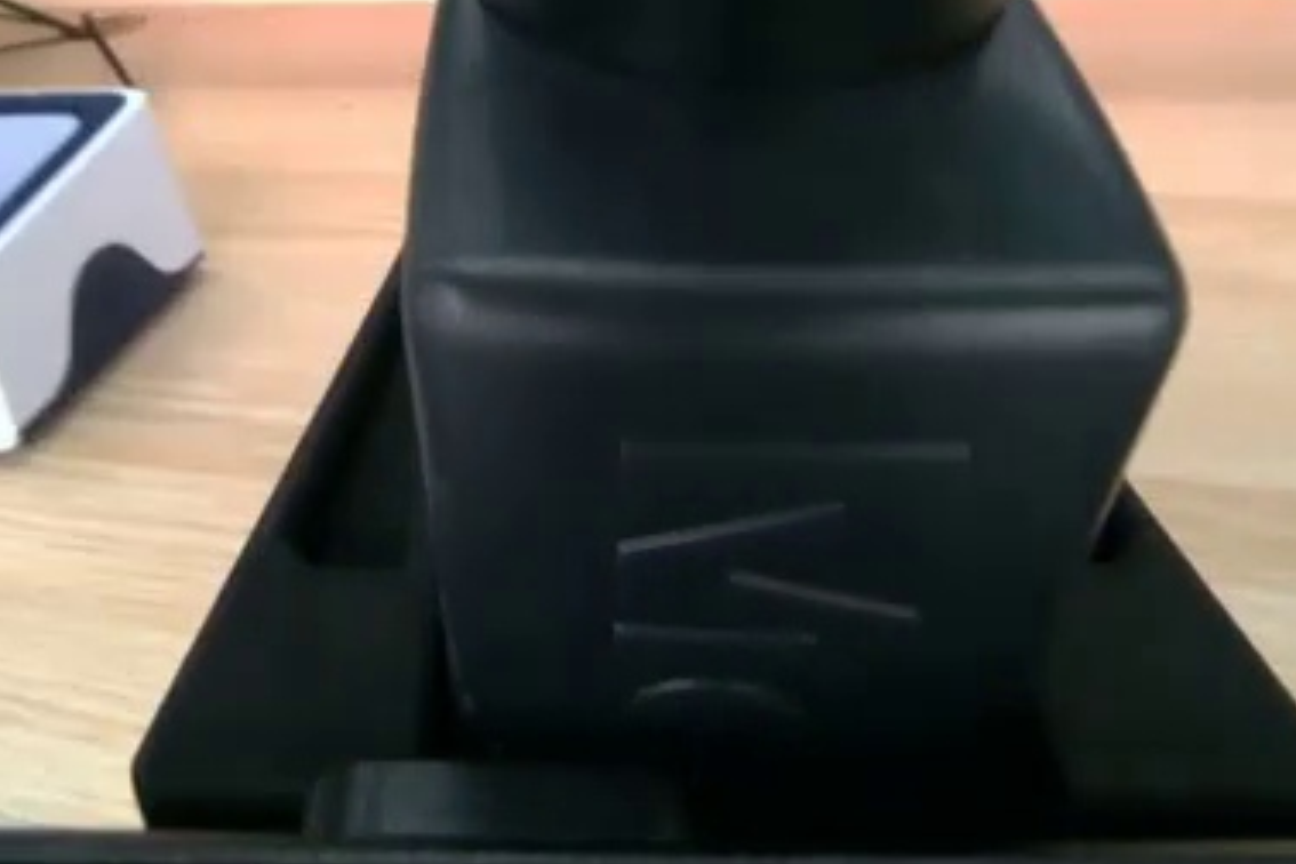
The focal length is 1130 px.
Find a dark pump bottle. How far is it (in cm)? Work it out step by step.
Location: (793, 303)
Opposite edges: (413, 207), (1146, 207)
Size in the image = 1146 - 413 = 733 px
True size ≈ 3.8 cm
Distance = focal length · true size / size in the image = 1130 · 3.8 / 733 = 5.9 cm
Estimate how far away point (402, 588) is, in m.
0.077
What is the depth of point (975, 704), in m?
0.070
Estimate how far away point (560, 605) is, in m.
0.065
